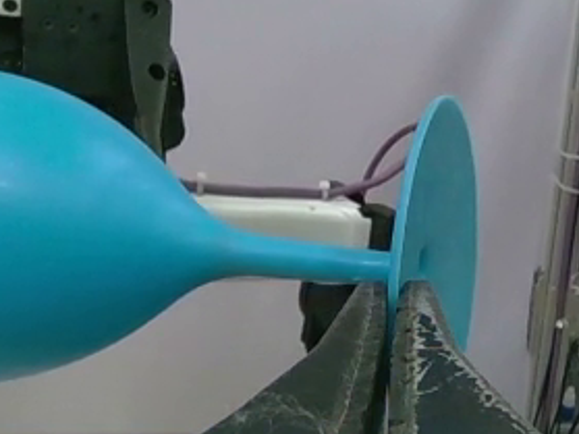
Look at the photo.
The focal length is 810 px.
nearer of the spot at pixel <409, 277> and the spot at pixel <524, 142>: The spot at pixel <409, 277>.
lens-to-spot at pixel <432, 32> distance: 32.3 inches.
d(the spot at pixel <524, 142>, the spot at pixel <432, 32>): 6.2 inches.
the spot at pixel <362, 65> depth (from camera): 32.9 inches.
